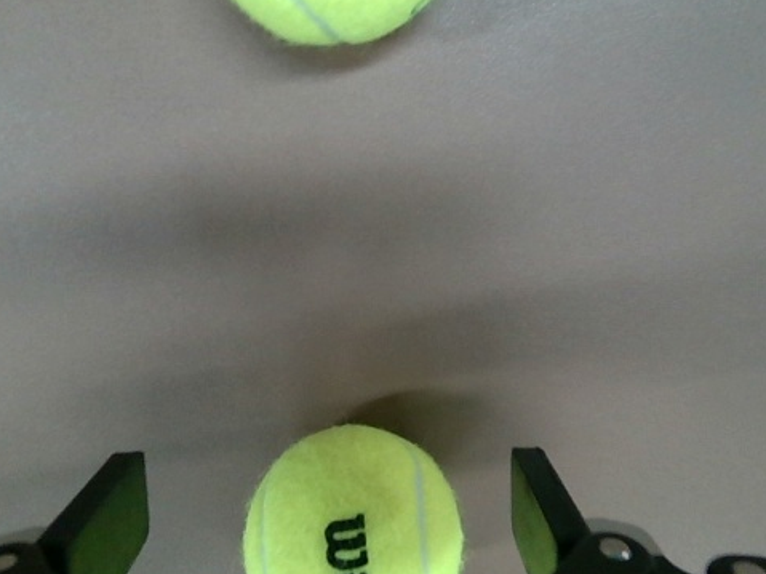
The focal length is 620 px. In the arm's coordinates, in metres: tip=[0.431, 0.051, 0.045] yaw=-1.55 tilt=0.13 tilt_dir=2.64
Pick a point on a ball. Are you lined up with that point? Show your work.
Ball: pixel (354, 525)
Going straight down, the gripper lands at: (346, 375)
Offset right in the image ≈ 0.005 m
Offset up in the image ≈ -0.027 m
Image right, in the arm's axes = (cos(yaw), sin(yaw)) = (cos(-1.55), sin(-1.55)) = (0.021, -1.000)
Image up, in the arm's axes = (-sin(yaw), cos(yaw)) = (1.000, 0.021)
Move = offset right * image right + offset up * image up = 0.005 * (0.021, -1.000) + (-0.027) * (1.000, 0.021) = (-0.027, -0.006) m
New position = tip + move = (0.431, 0.051) + (-0.027, -0.006) = (0.404, 0.045) m
Length of the move = sqrt((-0.027)^2 + (-0.006)^2) = 0.028 m
Lined up (within 0.02 m)? 0.028 >= 0.02, so no
